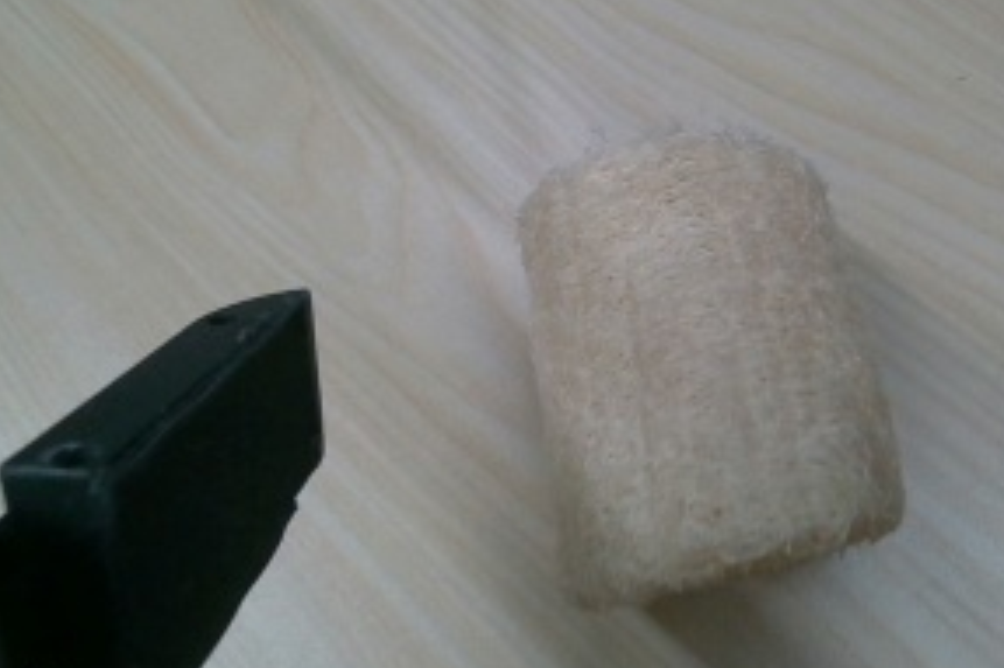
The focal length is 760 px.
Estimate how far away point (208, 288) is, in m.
0.191
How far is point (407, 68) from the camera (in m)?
0.223
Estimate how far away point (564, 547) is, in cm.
12.1
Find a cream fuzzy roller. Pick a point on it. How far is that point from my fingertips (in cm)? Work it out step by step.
Where the fingertips would meet: pixel (653, 309), depth ≈ 11.2 cm
Cream fuzzy roller: pixel (715, 410), depth ≈ 11.4 cm
Ahead = object depth − fingertip depth = 11.4 − 11.2 = 0.2 cm
Right of the fingertips ≈ 0.9 cm
Down from the fingertips ≈ 1.5 cm
Total distance = √(ahead² + right² + down²) = √(0.2² + 0.9² + 1.5²) = 1.8 cm
